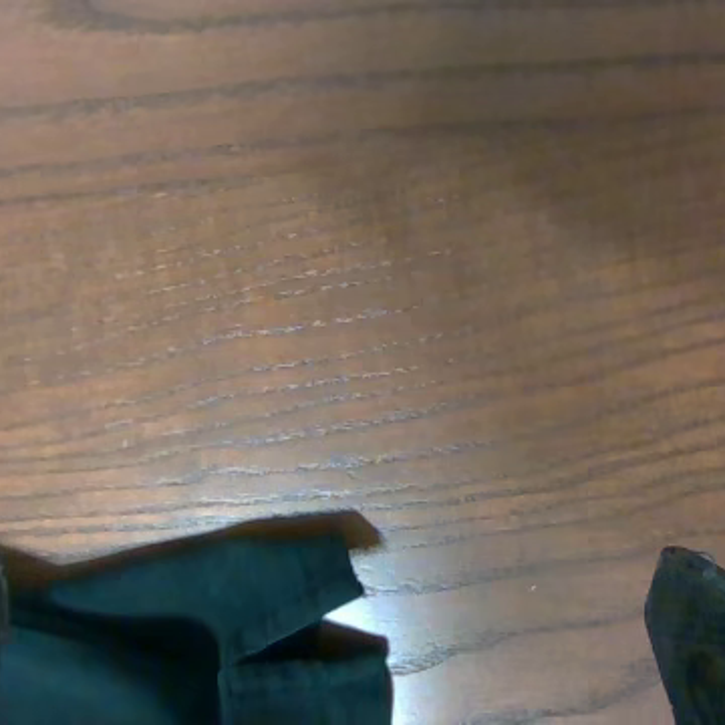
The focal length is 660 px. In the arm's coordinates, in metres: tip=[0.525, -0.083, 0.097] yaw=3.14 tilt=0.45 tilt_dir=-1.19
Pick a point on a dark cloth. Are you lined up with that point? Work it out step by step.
Dark cloth: pixel (172, 641)
Going straight down, the gripper lands at: (385, 470)
Error right in the picture: about -0.070 m
Error up in the picture: about -0.059 m
Picture right, in the arm's axes = (cos(yaw), sin(yaw)) = (cos(3.14), sin(3.14)) = (-1.000, 0.002)
Picture up, in the arm's axes = (-sin(yaw), cos(yaw)) = (-0.002, -1.000)
Move = error right * picture right + error up * picture up = -0.070 * (-1.000, 0.002) + (-0.059) * (-0.002, -1.000) = (0.070, 0.059) m
Goal = tip + move = (0.525, -0.083) + (0.070, 0.059) = (0.595, -0.024) m
Length of the move = sqrt(0.070^2 + 0.059^2) = 0.092 m
Lined up (within 0.02 m)? 0.092 >= 0.02, so no
